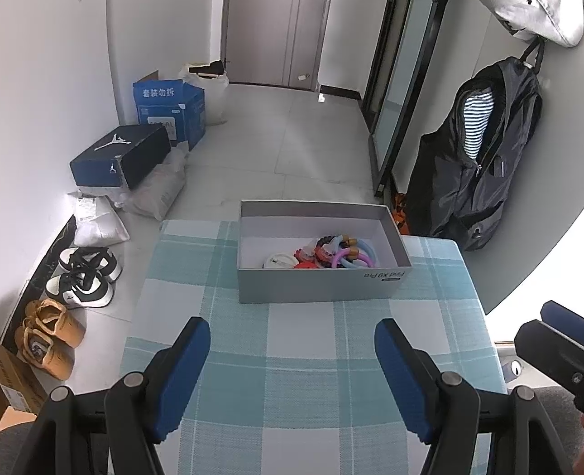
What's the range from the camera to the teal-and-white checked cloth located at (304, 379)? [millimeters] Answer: That's 242 millimeters.
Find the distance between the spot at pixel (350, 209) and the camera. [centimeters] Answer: About 33.3 centimeters.
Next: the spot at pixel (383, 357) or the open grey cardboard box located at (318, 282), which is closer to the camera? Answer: That's the spot at pixel (383, 357).
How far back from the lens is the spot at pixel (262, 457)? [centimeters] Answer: 18.5 centimeters from the camera.
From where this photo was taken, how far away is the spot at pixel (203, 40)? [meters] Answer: Close to 1.681 meters.
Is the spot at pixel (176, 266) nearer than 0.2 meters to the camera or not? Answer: no
